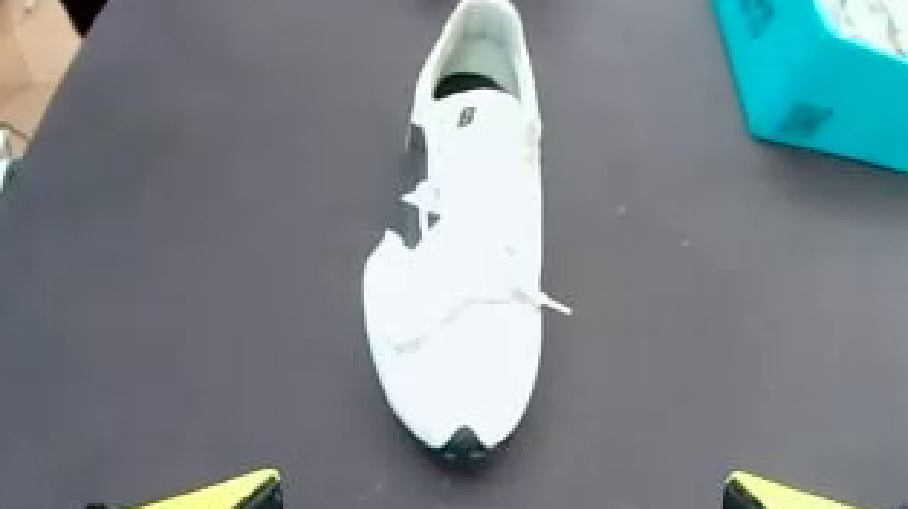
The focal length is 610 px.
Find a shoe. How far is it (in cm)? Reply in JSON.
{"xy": [452, 296], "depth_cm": 33.0}
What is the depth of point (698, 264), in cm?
45.2
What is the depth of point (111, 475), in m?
0.311
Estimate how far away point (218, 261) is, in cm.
39.0
